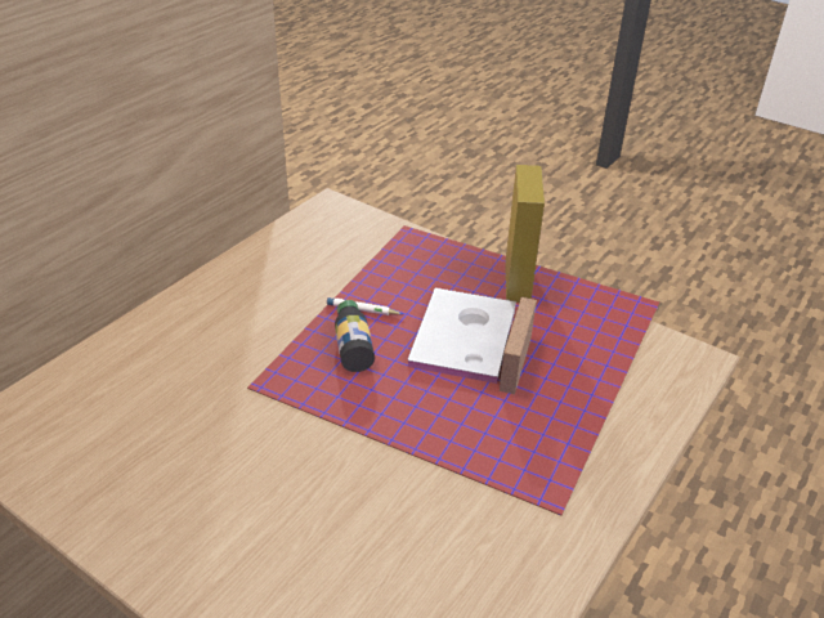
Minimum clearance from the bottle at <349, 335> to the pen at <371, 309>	1.9 centimeters
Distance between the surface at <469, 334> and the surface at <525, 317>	9.1 centimeters
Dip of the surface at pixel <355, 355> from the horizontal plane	90°
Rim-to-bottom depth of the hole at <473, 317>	1.1 centimeters
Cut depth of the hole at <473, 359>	0.4 centimeters
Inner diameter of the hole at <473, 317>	4.3 centimeters
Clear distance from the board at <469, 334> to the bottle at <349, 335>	4.3 centimeters
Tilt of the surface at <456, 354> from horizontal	0°
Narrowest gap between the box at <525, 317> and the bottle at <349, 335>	16.2 centimeters
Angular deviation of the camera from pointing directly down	51°
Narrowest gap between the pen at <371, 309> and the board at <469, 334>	3.1 centimeters
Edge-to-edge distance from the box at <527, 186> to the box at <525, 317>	7.2 centimeters
